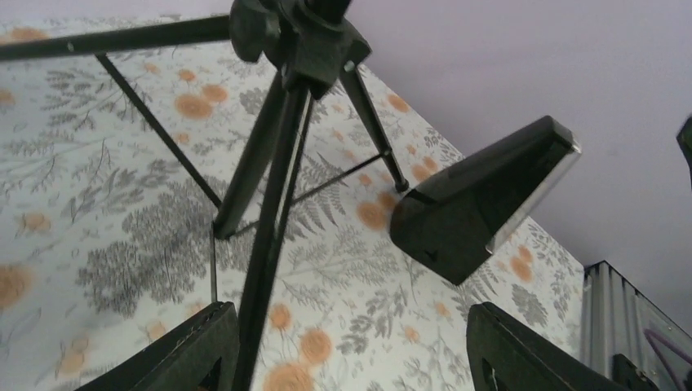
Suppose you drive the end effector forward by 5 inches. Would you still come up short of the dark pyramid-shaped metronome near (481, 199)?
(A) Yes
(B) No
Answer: A
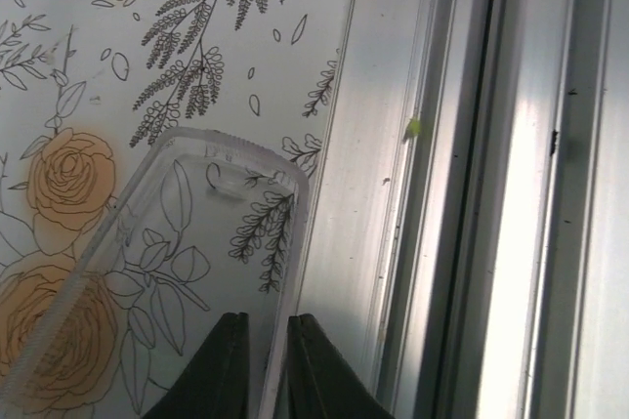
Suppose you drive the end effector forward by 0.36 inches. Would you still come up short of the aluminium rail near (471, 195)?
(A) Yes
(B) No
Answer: A
